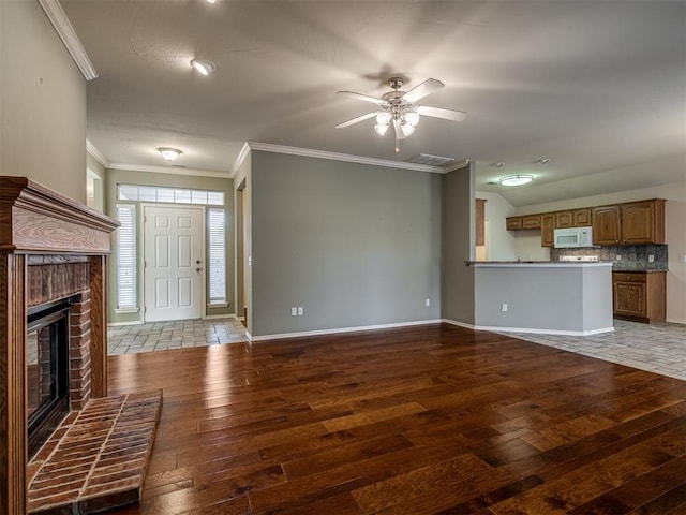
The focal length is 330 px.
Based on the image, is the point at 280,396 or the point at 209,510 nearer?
the point at 209,510

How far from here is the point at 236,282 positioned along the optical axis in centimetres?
618

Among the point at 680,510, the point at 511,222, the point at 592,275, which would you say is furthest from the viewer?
the point at 511,222

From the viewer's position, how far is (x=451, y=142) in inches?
177

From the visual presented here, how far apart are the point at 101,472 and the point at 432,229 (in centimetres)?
524

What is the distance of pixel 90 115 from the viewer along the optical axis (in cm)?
359

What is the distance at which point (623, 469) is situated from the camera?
1.79 metres

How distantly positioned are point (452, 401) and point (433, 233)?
363cm

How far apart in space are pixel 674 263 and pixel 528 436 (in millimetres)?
6045

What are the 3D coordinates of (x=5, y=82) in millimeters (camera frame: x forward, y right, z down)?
(1646, -1668, -867)

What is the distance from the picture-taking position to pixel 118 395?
272 cm

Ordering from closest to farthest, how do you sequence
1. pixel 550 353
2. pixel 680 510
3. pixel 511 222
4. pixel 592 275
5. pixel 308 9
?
pixel 680 510 → pixel 308 9 → pixel 550 353 → pixel 592 275 → pixel 511 222

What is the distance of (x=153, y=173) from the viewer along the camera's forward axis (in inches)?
224

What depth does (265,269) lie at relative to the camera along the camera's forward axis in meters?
4.59

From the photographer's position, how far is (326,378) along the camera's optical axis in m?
3.16

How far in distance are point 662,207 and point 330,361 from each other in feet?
21.5

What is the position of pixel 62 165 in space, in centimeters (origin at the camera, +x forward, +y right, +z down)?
(231, -195, -64)

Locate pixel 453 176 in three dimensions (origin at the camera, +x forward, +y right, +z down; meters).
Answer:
(5.71, 1.90, -1.39)

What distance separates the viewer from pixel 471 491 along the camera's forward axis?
1.63m

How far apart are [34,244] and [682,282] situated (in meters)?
8.37

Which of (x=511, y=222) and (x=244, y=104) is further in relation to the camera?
(x=511, y=222)

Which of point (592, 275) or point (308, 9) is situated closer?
point (308, 9)

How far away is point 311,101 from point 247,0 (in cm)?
133
